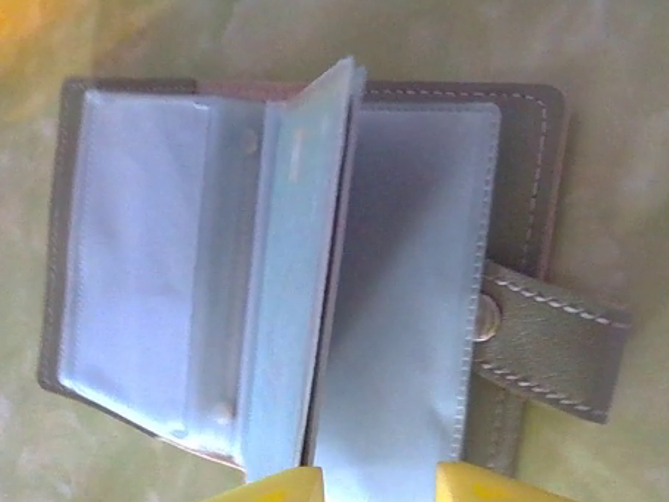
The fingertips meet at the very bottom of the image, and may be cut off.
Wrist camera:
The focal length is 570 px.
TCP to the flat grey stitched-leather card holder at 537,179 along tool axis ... 0.04 m
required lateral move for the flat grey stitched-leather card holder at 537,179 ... right
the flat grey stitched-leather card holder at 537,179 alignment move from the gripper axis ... right by 0.03 m / up by 0.04 m
